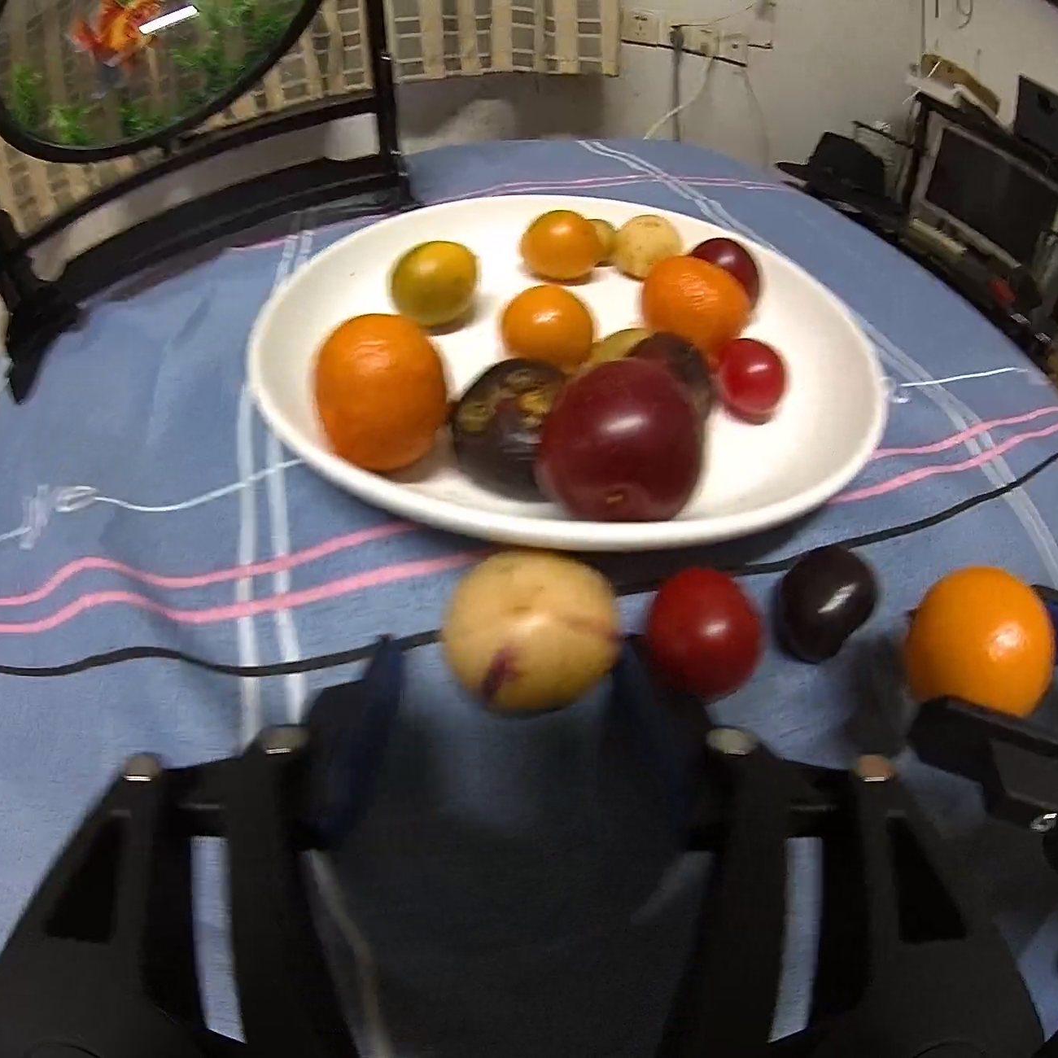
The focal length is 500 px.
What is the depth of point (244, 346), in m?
0.219
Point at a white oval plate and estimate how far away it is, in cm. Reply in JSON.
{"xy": [774, 472], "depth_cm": 15.0}
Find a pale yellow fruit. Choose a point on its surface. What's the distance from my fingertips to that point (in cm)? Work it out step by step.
Where the fingertips would meet: pixel (503, 646), depth ≈ 13.1 cm
Pale yellow fruit: pixel (530, 622), depth ≈ 10.2 cm
Ahead = object depth - fingertip depth = 10.2 - 13.1 = -2.9 cm
Right of the fingertips ≈ 0.6 cm
Down from the fingertips ≈ -1.3 cm
Straight-line distance = sqrt(ahead^2 + right^2 + down^2) = sqrt((-2.9)^2 + 0.6^2 + (-1.3)^2) = 3.2 cm
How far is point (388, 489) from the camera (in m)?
0.114
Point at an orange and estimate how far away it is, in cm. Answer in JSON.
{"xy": [381, 383], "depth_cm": 12.1}
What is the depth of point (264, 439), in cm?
17.4
